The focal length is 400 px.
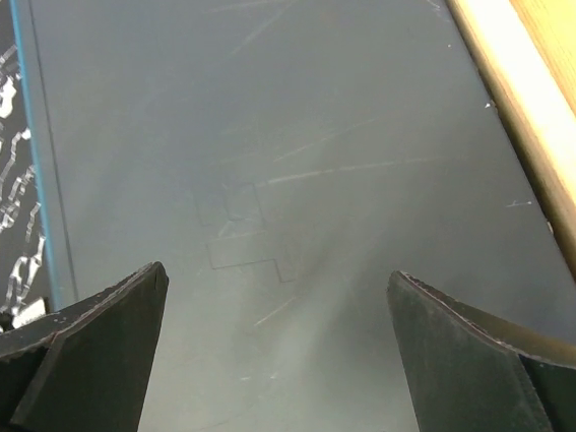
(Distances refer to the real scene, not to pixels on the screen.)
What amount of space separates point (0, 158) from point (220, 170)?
0.267 meters

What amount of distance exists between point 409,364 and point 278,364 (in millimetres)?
99

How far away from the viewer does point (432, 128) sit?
0.656 feet

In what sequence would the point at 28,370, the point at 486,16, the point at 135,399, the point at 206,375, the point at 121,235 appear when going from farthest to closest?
the point at 121,235 → the point at 206,375 → the point at 486,16 → the point at 135,399 → the point at 28,370

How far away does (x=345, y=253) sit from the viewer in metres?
0.204

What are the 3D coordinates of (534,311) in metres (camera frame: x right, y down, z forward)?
(0.107, 0.042, 0.173)

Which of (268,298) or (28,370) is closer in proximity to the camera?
(28,370)

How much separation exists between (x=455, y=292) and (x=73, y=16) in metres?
0.325

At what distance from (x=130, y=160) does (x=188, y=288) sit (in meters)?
0.096

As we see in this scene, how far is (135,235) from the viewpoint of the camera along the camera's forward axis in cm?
24.9

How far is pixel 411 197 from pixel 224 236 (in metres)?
0.105

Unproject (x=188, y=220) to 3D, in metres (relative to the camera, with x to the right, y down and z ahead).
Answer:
(-0.060, 0.003, 0.238)

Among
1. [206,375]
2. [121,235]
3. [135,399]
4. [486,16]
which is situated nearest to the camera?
[135,399]

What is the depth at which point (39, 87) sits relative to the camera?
0.299 metres

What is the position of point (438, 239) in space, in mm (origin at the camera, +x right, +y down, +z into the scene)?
(72, 11, 191)

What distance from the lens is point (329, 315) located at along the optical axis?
20.2 cm

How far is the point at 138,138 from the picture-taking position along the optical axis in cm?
26.1

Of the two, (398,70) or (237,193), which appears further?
(237,193)

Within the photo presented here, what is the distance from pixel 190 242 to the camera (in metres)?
0.235

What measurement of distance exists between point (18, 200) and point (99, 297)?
31.0cm

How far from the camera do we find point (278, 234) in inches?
8.58

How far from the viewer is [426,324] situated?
4.33 inches
